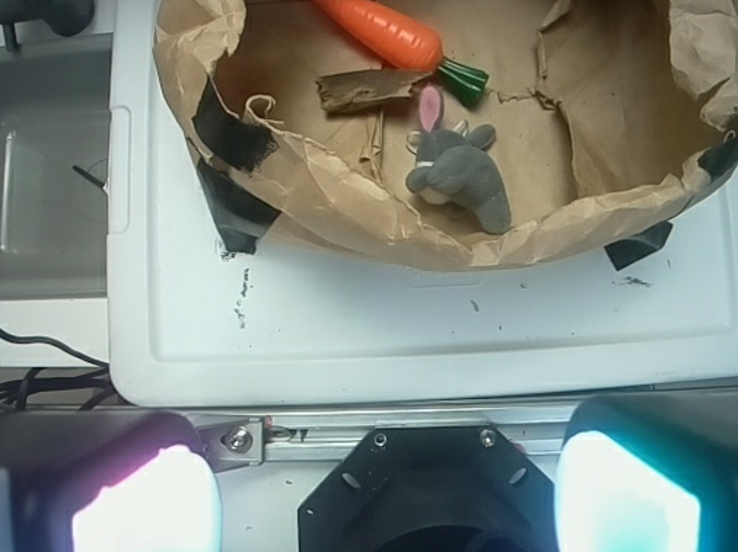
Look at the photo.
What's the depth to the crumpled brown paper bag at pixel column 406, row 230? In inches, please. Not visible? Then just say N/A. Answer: around 6.3 inches
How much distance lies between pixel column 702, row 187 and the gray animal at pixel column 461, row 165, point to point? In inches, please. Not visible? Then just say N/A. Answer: around 4.3 inches
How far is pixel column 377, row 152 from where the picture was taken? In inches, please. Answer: around 11.2 inches
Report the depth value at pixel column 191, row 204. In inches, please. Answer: around 11.4 inches
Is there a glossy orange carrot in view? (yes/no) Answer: yes
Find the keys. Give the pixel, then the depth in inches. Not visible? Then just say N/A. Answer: N/A
